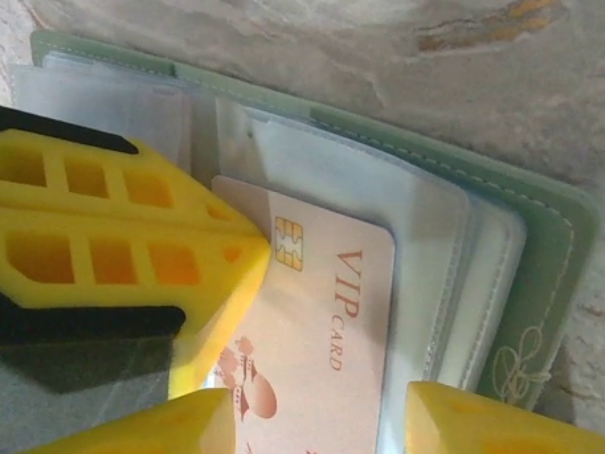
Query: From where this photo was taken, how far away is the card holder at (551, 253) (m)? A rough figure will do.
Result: 0.09 m
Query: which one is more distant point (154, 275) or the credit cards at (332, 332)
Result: the credit cards at (332, 332)
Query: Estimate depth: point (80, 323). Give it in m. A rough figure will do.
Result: 0.08 m
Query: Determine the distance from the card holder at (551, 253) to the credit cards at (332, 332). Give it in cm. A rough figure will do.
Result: 5 cm
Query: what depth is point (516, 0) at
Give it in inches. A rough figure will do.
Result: 3 in
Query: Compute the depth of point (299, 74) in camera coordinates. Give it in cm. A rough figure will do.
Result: 11 cm
